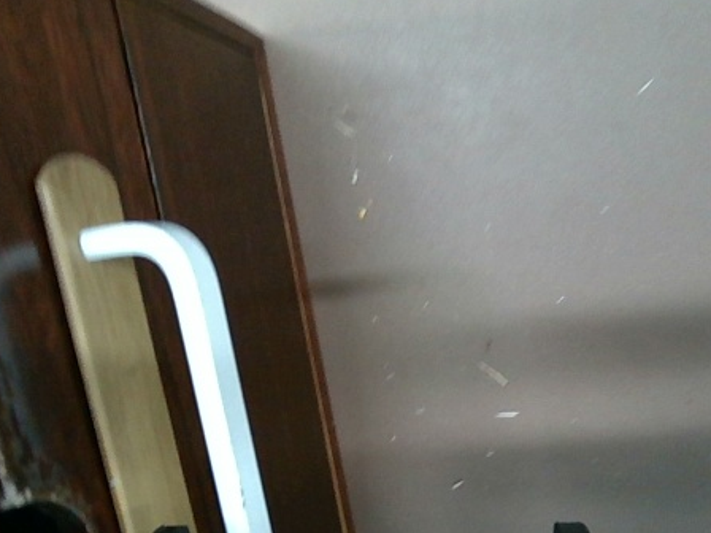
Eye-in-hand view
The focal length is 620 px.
The distance from the camera to the handle at [227, 452] comes out to 173 millimetres.
From the lens, the spot at pixel [265, 111] is about 312 millimetres away.
Measured from the camera, the spot at pixel [518, 483] is 303 millimetres away.
Between the spot at pixel [680, 180] and the spot at pixel [86, 97], the lens is nearest to the spot at pixel [86, 97].
From where the picture was taken, the spot at pixel [297, 478] is about 283 millimetres away.
The nearer to the camera, of the spot at pixel [7, 208] and the spot at pixel [197, 149], is the spot at pixel [7, 208].
The segment joining the handle at [227, 452] and the spot at pixel [518, 483] has a length of 187 millimetres.
